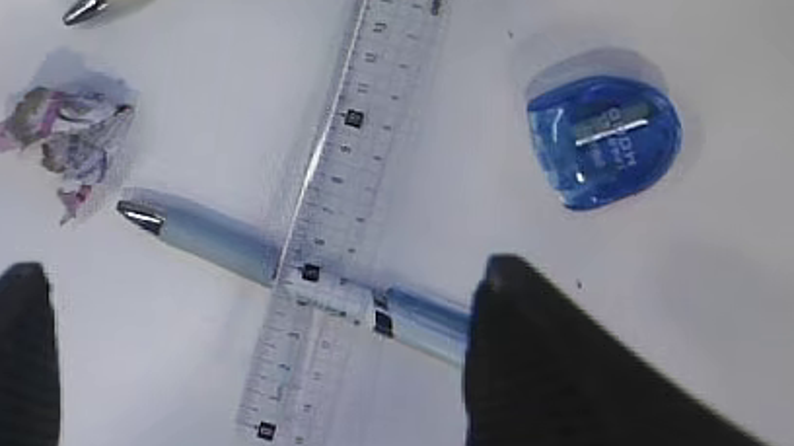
(1) width of the blue pencil sharpener?
[A] 42 mm
[B] 86 mm
Solution: [A] 42 mm
(2) Next, the distance between the crumpled paper scrap at (61, 129) and the blue pen at (205, 232).
[A] 56 mm
[B] 156 mm
[C] 93 mm
[D] 33 mm
Solution: [A] 56 mm
(3) Depth of the blue pencil sharpener from the viewer?
[A] 285 mm
[B] 550 mm
Solution: [A] 285 mm
